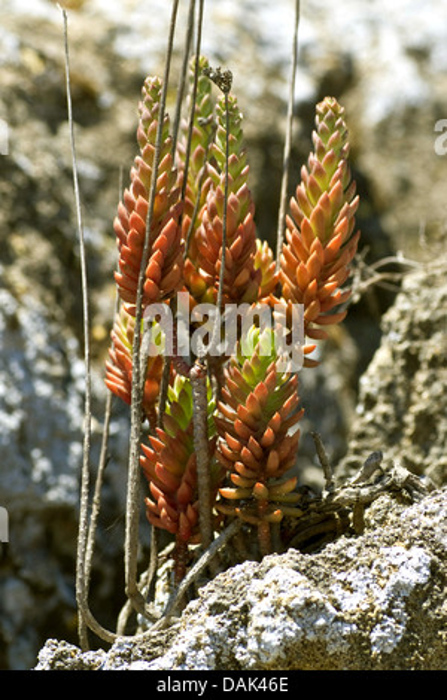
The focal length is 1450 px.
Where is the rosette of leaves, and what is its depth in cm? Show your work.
Pixel: (322, 225)
Endpoints: (310, 335), (331, 100)
Size in pixels = sqrt((331 - 310)^2 + (335 - 100)^2) = 236 px
Real size ≈ 4.4 cm
Depth = focal length * real size / size in pixels = 1450 * 4.4 / 236 = 27.0 cm
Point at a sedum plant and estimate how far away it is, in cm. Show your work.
Pixel: (222, 268)
Endpoints: (178, 581), (227, 76)
Size in pixels = sqrt((227 - 178)^2 + (581 - 76)^2) = 507 px
Real size ≈ 9.4 cm
Depth = focal length * real size / size in pixels = 1450 * 9.4 / 507 = 26.9 cm
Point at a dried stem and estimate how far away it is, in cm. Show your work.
Pixel: (88, 371)
Endpoints: (61, 9), (84, 648)
Size in pixels = sqrt((84 - 61)^2 + (648 - 9)^2) = 639 px
Real size ≈ 11.2 cm
Depth = focal length * real size / size in pixels = 1450 * 11.2 / 639 = 25.4 cm
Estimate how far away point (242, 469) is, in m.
0.26
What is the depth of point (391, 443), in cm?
36.4
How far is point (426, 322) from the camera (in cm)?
36.3
